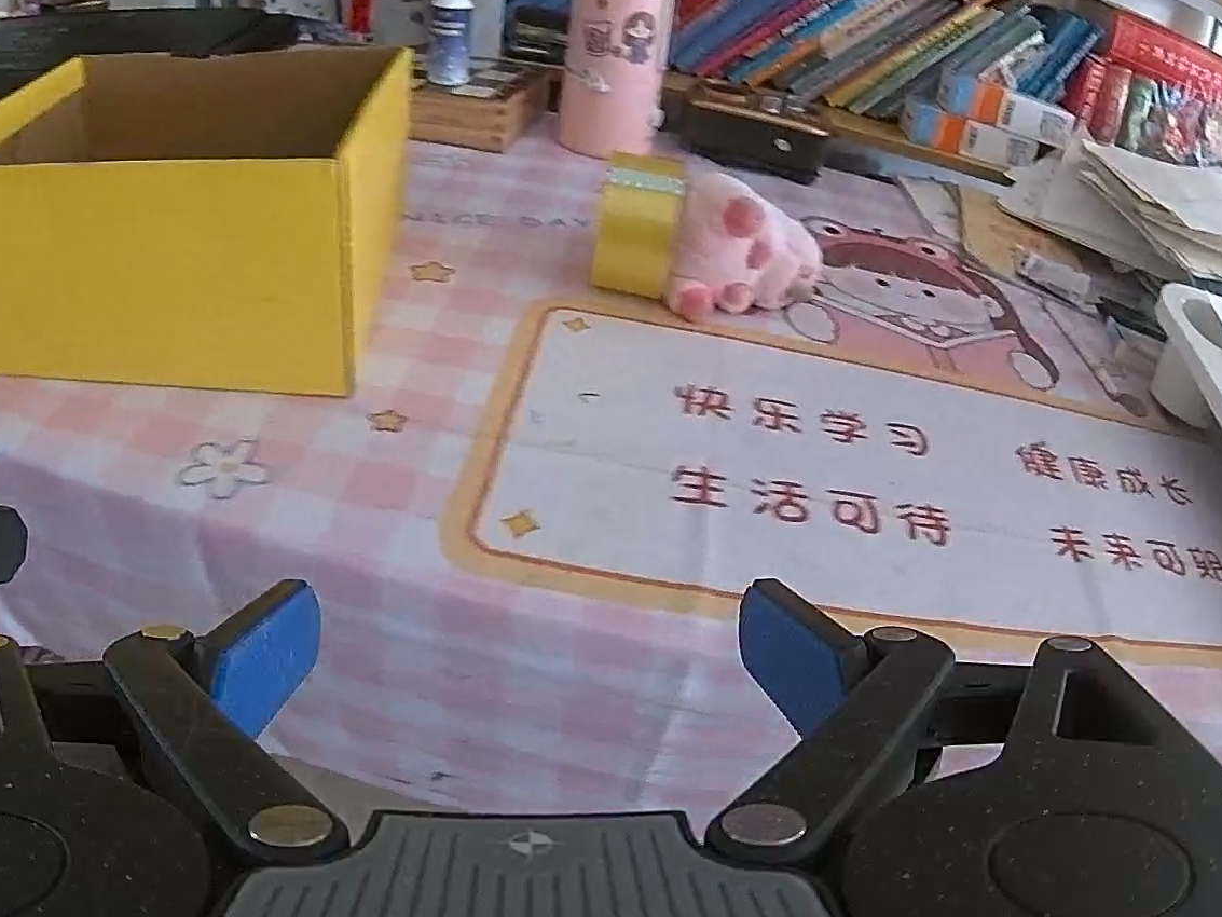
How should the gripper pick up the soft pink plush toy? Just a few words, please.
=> Squeeze gently around its body
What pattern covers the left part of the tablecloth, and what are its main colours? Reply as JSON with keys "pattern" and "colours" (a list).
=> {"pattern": "checked", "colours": ["pink", "white"]}
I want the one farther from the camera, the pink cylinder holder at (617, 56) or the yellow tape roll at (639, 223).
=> The pink cylinder holder
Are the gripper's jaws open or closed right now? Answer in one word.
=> Open
